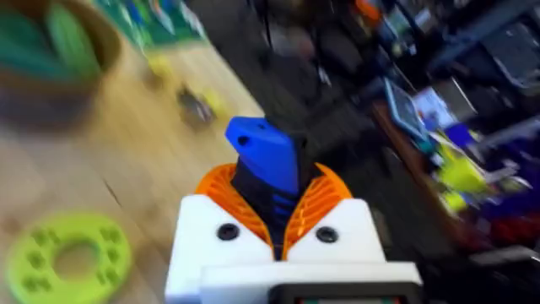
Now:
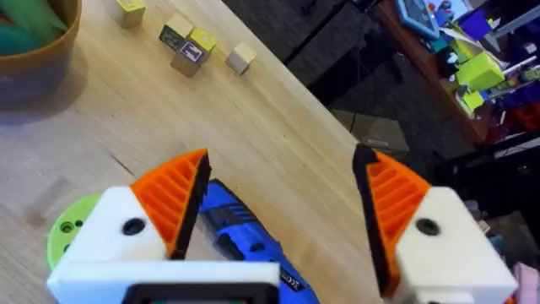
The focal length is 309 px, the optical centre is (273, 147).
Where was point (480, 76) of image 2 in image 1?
[460, 178]
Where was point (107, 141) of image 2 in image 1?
[105, 171]
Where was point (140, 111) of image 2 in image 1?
[142, 150]
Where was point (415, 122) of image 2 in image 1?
[400, 217]
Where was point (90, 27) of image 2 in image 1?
[118, 73]
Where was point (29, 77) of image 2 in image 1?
[59, 100]
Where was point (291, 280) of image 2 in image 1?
out of view
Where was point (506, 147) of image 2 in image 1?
[489, 256]
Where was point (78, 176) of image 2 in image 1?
[69, 197]
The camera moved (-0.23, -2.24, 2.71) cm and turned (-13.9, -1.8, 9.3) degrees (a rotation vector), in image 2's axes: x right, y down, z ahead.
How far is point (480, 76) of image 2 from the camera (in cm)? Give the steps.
Match in image 1: (460, 178)
Lens distortion: small
With the camera's turn undone = (460, 178) rotated by (13.9, 1.8, -9.3) degrees = (473, 70)
Shift in x = 473 - 480 = -7 px, too small to triangulate
Estimated depth ≈ 124.9 cm
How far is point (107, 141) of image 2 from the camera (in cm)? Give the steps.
Match in image 1: (105, 171)
Lens distortion: small
With the camera's turn undone = (105, 171) rotated by (13.9, 1.8, -9.3) degrees = (117, 122)
Shift in y = 122 - 141 = -19 px
Pixels from centre = 122 - 147 = -25 px
Depth = (focal length * move down - pixels from centre * move ahead) / shift = (309 * (-2.24) - (-25) * 2.71) / (-19) = (-692.16 - (-67.75)) / (-19) = -624.41 / (-19) = 32.9 cm
